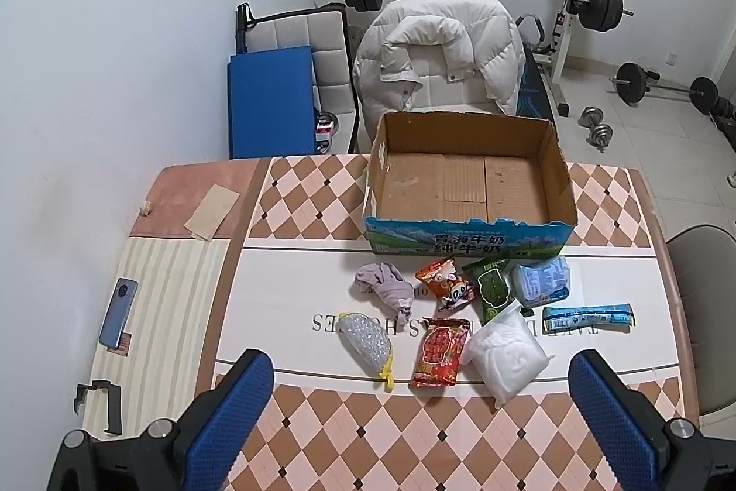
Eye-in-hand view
(1) If a robot sorting these two by position mixed up its rule and ordered them right-to-left instead of left-to-right, which comes first, the red packet located at (x=439, y=351) or the blue phone?
Solution: the red packet
(2) Starting at the middle of the photo, does the path to the blue phone head away from or towards the right border?
Solution: away from
(3) Which side should I shove the long blue packet located at (x=587, y=318) from, right or left, so it slides out of the frame across the closer side edge?
Solution: left
